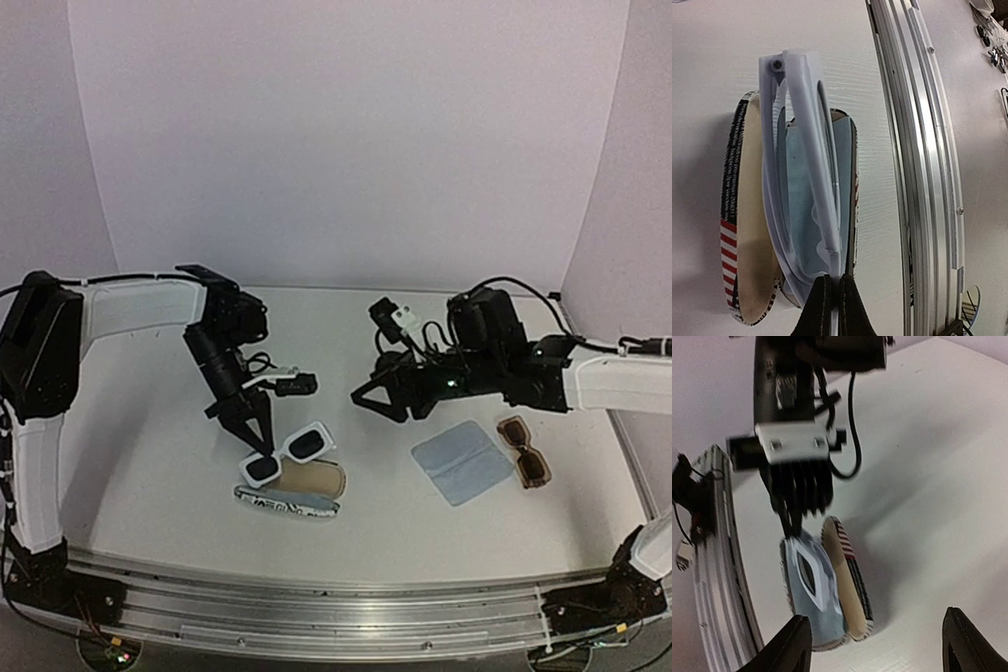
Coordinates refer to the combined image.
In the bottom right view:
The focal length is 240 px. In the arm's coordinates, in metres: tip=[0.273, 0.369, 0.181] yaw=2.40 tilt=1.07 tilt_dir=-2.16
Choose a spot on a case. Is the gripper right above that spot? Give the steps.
Case: at (852, 581)
Spot straight below the gripper: (916, 637)
Offset right in the picture ≈ -0.057 m
Offset up in the picture ≈ 0.061 m
Picture right, in the arm's axes = (cos(yaw), sin(yaw)) = (cos(2.40), sin(2.40)) = (-0.737, 0.675)
Picture up, in the arm's axes = (-sin(yaw), cos(yaw)) = (-0.675, -0.737)
Move = offset right * picture right + offset up * picture up = -0.057 * (-0.737, 0.675) + 0.061 * (-0.675, -0.737) = (0.001, -0.083) m
Target = tip + move = (0.273, 0.369) + (0.001, -0.083) = (0.274, 0.286) m
Distance to move = sqrt(0.001^2 + (-0.083)^2) = 0.083 m
Lined up (within 0.02 m)? 0.083 >= 0.02, so no
